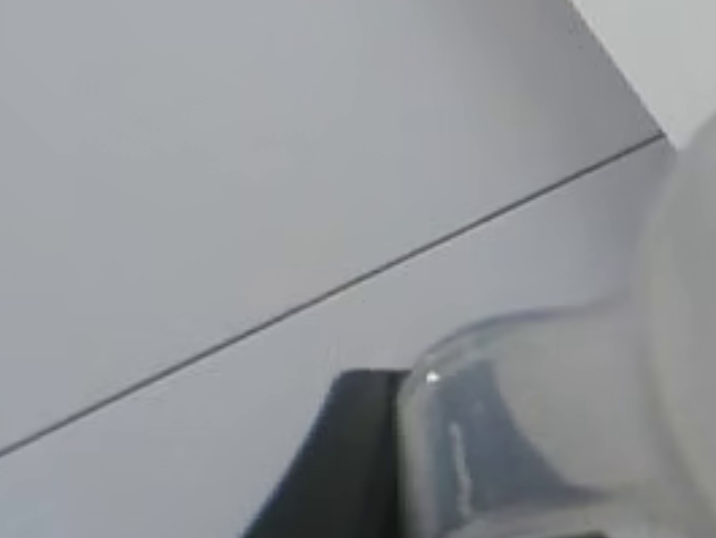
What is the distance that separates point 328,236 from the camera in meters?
0.56

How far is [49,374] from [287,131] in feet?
0.44

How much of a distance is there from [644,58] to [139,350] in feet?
0.73

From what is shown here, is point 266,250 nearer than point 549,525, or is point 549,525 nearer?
point 549,525

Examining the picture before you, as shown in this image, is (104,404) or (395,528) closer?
(395,528)

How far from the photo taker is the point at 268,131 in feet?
1.88

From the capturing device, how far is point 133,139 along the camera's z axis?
0.57 metres

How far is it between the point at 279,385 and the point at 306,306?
33 millimetres

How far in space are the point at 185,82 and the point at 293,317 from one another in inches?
4.33

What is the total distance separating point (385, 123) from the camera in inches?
22.67

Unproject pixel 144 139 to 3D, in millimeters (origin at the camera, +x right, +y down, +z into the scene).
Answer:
(-87, -53, 570)

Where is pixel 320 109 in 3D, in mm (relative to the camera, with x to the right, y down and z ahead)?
(-16, -66, 576)

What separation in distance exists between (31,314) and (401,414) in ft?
1.49

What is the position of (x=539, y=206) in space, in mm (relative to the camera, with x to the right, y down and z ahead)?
(74, -25, 569)

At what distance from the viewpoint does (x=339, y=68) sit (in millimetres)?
582

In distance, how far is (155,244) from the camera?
0.56 metres

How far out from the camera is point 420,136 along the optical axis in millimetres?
574

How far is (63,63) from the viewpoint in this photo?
22.80 inches

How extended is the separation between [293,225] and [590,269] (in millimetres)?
121

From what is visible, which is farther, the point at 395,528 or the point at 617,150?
the point at 617,150

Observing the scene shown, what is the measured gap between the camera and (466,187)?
56.8cm
